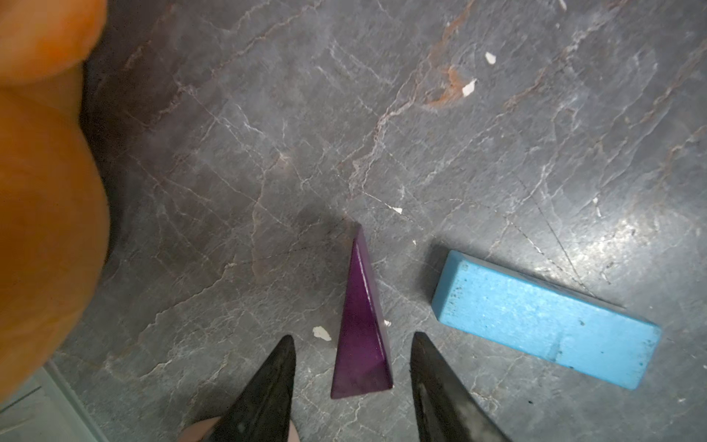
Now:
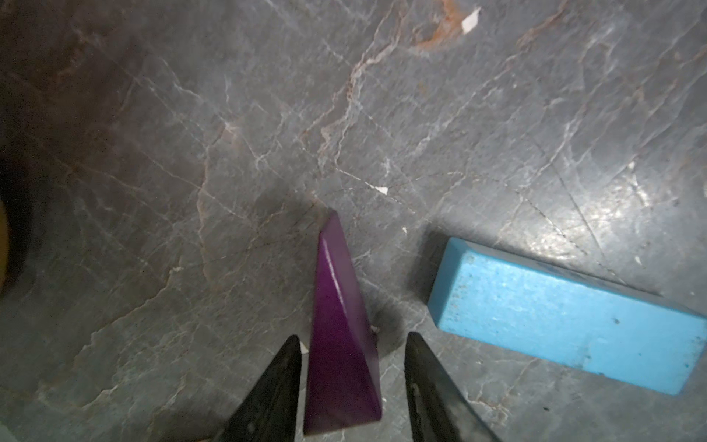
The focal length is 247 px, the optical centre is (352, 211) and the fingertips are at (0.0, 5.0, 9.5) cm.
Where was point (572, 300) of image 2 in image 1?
[545, 304]
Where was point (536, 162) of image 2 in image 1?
[519, 194]
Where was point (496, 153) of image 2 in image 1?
[488, 186]
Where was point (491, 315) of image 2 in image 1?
[481, 313]
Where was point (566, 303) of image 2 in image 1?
[541, 306]
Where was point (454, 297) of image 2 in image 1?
[452, 296]
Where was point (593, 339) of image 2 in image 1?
[563, 337]
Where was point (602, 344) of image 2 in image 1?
[571, 341]
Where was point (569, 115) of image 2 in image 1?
[545, 160]
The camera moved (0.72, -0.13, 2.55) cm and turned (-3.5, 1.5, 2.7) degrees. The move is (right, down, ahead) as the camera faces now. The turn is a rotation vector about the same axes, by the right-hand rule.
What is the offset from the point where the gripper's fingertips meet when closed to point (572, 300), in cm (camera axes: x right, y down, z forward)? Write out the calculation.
In image 1: (545, 304)
Lens distortion: small
Without the rotation = (545, 304) rotated by (3.5, -1.5, -2.7) degrees = (535, 277)
Parallax in x = 535 − 572 = -37 px
Pixels from centre = 535 − 352 = 183 px
Depth = (focal length × move right − pixels from centre × move ahead) ÷ parallax = (247 × 0.72 − 183 × 2.55) ÷ (-37) = (177.84 − 466.65) ÷ (-37) = -288.81 ÷ (-37) = 7.8 cm
Right of the camera = (x − centre x) × depth ÷ focal length = (572 − 352) × 7.8 ÷ 247 = 6.9 cm
Down from the camera = (y − centre y) × depth ÷ focal length = (300 − 211) × 7.8 ÷ 247 = 2.8 cm
Offset = (right, down, depth) − fingertips = (6.9, 2.8, 7.8) − (0.0, 5.0, 9.5) = (6.9, -2.2, -1.7) cm
Between the fingers? no
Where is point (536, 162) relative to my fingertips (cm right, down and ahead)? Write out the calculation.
In image 1: (519, 194)
Lens distortion: small
Without the rotation = (519, 194) rotated by (3.5, -1.5, -2.7) degrees = (510, 172)
Parallax in x = 510 − 536 = -26 px
Pixels from centre = 510 − 352 = 158 px
Depth = (focal length × move right − pixels from centre × move ahead) ÷ parallax = (247 × 0.72 − 158 × 2.55) ÷ (-26) = (177.84 − 402.9) ÷ (-26) = -225.06 ÷ (-26) = 8.7 cm
Right of the camera = (x − centre x) × depth ÷ focal length = (536 − 352) × 8.7 ÷ 247 = 6.5 cm
Down from the camera = (y − centre y) × depth ÷ focal length = (162 − 211) × 8.7 ÷ 247 = -1.7 cm
Offset = (right, down, depth) − fingertips = (6.5, -1.7, 8.7) − (0.0, 5.0, 9.5) = (6.5, -6.7, -0.8) cm
Between the fingers? no
